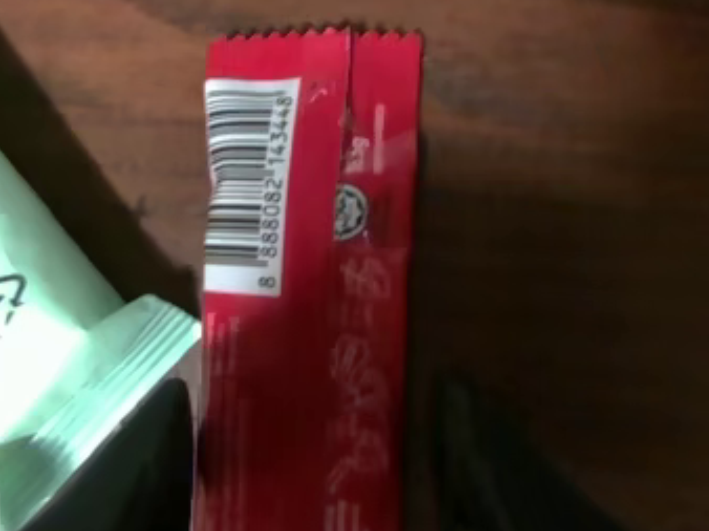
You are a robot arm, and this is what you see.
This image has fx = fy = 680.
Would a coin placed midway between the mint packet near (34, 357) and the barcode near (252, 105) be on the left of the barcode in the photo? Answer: yes
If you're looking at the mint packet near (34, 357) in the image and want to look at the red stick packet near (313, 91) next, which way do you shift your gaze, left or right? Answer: right
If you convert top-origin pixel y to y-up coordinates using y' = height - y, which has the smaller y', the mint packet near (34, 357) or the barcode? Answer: the mint packet
